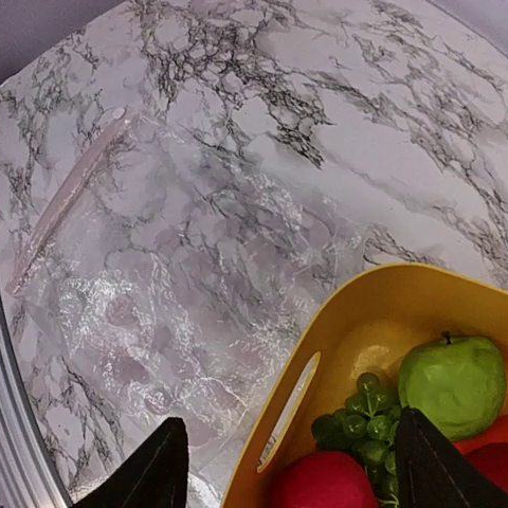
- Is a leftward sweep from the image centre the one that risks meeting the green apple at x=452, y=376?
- no
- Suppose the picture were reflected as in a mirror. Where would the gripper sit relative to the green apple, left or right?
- right
